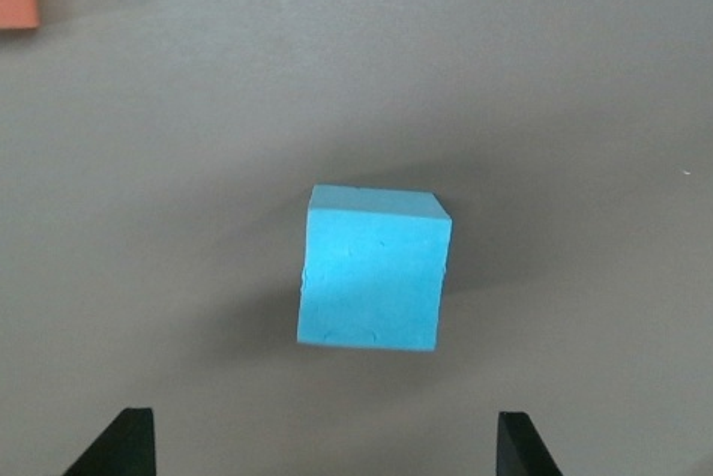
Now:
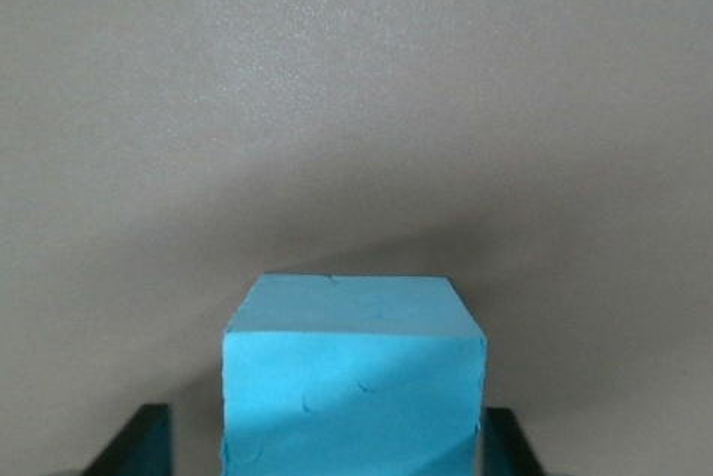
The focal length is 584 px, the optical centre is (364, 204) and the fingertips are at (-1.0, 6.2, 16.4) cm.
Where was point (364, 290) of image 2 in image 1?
[382, 195]
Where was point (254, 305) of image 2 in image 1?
[319, 198]
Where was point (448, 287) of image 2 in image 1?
[432, 197]
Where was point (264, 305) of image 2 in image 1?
[325, 198]
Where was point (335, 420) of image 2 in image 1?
[366, 261]
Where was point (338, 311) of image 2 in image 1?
[368, 204]
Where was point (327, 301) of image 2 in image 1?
[362, 198]
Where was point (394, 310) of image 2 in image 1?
[400, 204]
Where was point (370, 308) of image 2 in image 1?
[386, 202]
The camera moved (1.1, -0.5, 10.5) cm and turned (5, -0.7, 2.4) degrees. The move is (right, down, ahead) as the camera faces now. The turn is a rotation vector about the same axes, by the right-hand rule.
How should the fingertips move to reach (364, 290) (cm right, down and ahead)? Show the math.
Match in image 1: (382, 195)
Lens distortion: small
Corrected for the turn = (382, 195) rotated by (-5, 0.7, -2.4) degrees = (390, 245)
Disparity in y = 245 − 290 = -45 px
Pixels from centre = 245 − 204 = 41 px
Depth = (focal length × move down − pixels from centre × move ahead) / disparity = (584 × (-0.5) − 41 × 10.5) / (-45) = (-292 − 430.5) / (-45) = -722.5 / (-45) = 16.1 cm
Right of the camera = (x − centre x) × depth / focal length = (364 − 364) × 16.1 / 584 = 0.0 cm
Down from the camera = (y − centre y) × depth / focal length = (290 − 204) × 16.1 / 584 = 2.4 cm
Offset = (right, down, depth) − fingertips = (0.0, 2.4, 16.1) − (-1.0, 6.2, 16.4) = (1.0, -3.8, -0.3) cm
Is that point where the fingertips would close? no
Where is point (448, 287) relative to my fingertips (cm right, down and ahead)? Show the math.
Match in image 1: (432, 197)
Lens distortion: small
Corrected for the turn = (432, 197) rotated by (-5, 0.7, -2.4) degrees = (440, 245)
Disparity in y = 245 − 287 = -42 px
Pixels from centre = 245 − 204 = 41 px
Depth = (focal length × move down − pixels from centre × move ahead) / disparity = (584 × (-0.5) − 41 × 10.5) / (-42) = (-292 − 430.5) / (-42) = -722.5 / (-42) = 17.2 cm
Right of the camera = (x − centre x) × depth / focal length = (448 − 364) × 17.2 / 584 = 2.5 cm
Down from the camera = (y − centre y) × depth / focal length = (287 − 204) × 17.2 / 584 = 2.4 cm
Offset = (right, down, depth) − fingertips = (2.5, 2.4, 17.2) − (-1.0, 6.2, 16.4) = (3.5, -3.8, 0.8) cm
Is that point where the fingertips would close? no
